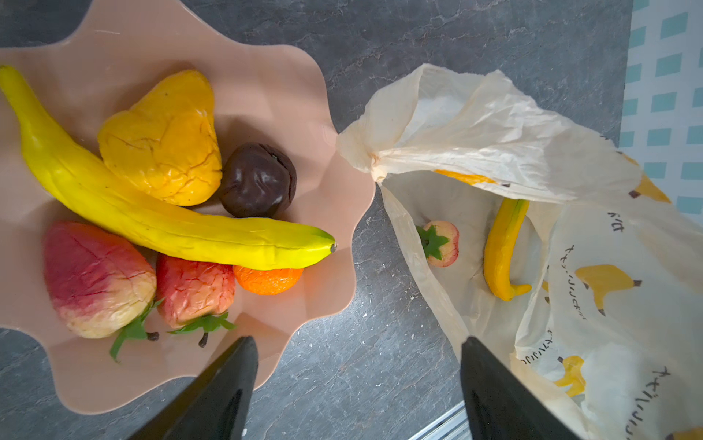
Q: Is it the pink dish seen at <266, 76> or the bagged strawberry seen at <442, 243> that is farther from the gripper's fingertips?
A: The bagged strawberry
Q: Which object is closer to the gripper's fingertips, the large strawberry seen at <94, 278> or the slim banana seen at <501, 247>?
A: The large strawberry
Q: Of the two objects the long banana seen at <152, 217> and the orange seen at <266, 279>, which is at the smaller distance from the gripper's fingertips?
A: The orange
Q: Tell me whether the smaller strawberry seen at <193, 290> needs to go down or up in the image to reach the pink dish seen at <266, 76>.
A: Up
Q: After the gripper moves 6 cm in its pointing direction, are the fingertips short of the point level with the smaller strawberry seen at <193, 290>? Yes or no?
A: Yes
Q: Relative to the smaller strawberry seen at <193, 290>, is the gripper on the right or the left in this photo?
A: Right
